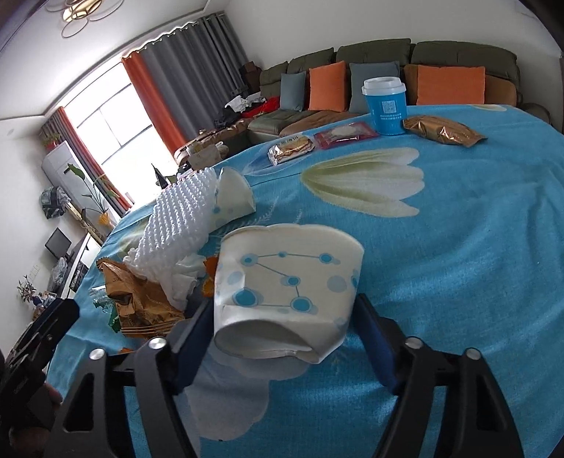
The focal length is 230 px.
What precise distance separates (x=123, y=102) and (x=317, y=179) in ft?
13.416

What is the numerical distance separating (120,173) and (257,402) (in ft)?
13.886

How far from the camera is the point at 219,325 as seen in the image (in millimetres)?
89

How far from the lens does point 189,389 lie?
0.110 metres

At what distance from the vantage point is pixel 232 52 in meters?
2.874

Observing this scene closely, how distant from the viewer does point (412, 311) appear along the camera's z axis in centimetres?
10.4

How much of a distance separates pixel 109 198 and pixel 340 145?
388.4 cm

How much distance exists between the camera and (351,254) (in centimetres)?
12.1

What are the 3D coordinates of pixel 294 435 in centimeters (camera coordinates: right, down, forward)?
(0.6, 10.1, 7.6)

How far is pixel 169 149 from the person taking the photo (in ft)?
10.518

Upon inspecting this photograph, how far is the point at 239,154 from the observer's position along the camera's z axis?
1.209 ft

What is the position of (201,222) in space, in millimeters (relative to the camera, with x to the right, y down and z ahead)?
(-59, -5, 159)

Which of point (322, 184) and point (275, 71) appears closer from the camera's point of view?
point (322, 184)

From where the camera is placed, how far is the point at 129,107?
2.679m

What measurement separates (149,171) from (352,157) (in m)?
4.072

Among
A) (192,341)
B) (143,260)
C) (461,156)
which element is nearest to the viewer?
(192,341)

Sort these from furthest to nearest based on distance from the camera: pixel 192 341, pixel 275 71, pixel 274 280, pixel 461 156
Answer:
pixel 275 71
pixel 461 156
pixel 274 280
pixel 192 341

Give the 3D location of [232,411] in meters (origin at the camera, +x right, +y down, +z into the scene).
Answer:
(-0.028, 0.102, 0.094)

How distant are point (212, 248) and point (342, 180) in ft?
0.475

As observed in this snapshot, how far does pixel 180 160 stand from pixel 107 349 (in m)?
2.310

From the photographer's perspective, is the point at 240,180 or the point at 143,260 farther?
the point at 240,180

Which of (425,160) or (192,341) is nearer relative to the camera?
(192,341)

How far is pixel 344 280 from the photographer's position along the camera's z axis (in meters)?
0.108
